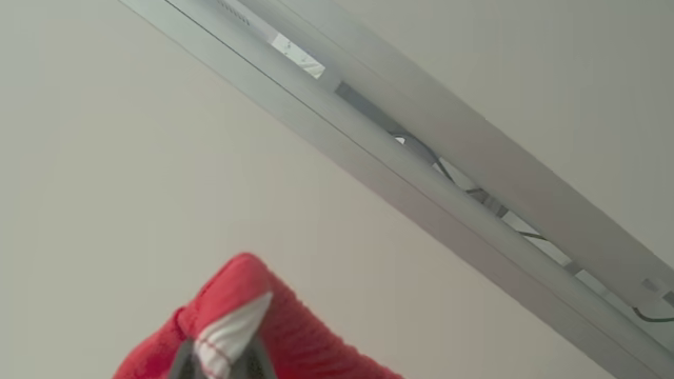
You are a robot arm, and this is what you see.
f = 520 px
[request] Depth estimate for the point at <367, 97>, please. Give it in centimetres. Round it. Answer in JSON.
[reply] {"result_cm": 39}
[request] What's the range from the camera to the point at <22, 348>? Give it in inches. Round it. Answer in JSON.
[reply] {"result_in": 17}
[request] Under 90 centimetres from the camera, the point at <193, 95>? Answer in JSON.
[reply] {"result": true}
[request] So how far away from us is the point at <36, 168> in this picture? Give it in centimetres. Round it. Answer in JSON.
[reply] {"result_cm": 41}
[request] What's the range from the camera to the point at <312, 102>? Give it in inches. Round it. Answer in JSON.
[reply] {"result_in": 15}
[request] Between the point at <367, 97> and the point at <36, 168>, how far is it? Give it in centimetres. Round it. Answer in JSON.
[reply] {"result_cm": 27}
